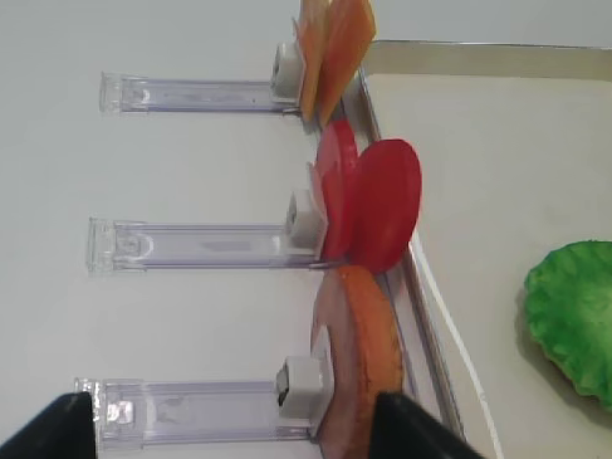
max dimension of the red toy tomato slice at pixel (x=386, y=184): 7.4 cm.
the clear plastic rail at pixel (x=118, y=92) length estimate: 13.5 cm.
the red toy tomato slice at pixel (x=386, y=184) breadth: 3.5 cm.
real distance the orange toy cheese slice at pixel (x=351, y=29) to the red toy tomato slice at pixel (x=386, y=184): 13.0 cm.
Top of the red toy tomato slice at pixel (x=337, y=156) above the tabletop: 8.0 cm.
